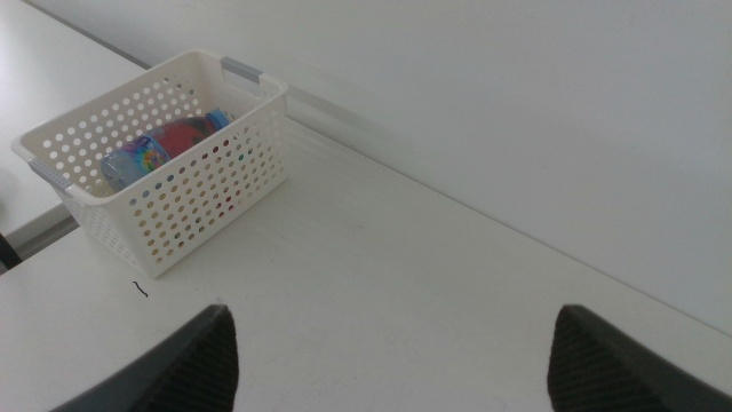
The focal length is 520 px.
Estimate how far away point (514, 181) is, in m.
0.61
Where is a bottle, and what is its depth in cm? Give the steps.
Location: (149, 152)
Endpoints: (105, 177), (217, 110)
Apparent size = √((217 − 105)² + (177 − 110)²) = 131 px
Real size ≈ 16.3 cm
Depth = focal length × real size / apparent size = 520 × 16.3 / 131 = 64.7 cm
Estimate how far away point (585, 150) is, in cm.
52.0
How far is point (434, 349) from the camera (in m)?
0.54
